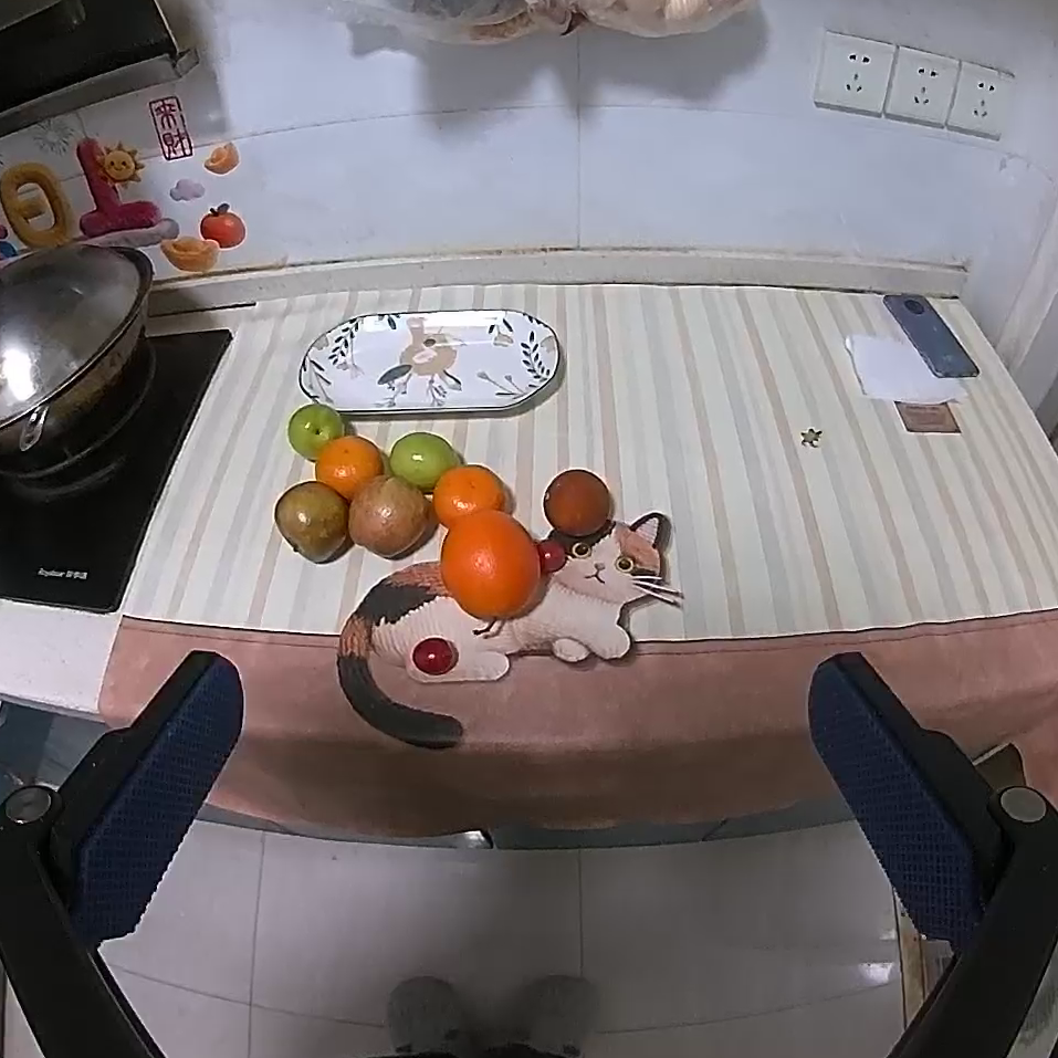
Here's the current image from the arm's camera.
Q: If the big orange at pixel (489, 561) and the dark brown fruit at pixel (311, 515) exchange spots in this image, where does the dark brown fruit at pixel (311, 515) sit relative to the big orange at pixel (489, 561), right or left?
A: right
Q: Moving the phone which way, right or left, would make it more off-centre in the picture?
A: right
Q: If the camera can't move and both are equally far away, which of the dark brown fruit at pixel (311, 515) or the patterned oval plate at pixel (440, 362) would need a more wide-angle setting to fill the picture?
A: the patterned oval plate
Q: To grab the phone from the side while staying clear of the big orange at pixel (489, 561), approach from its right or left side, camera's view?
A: right
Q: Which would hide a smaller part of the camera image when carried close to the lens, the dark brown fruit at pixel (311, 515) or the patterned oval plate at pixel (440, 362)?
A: the dark brown fruit
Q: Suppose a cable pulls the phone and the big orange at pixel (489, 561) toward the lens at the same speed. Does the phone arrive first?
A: no
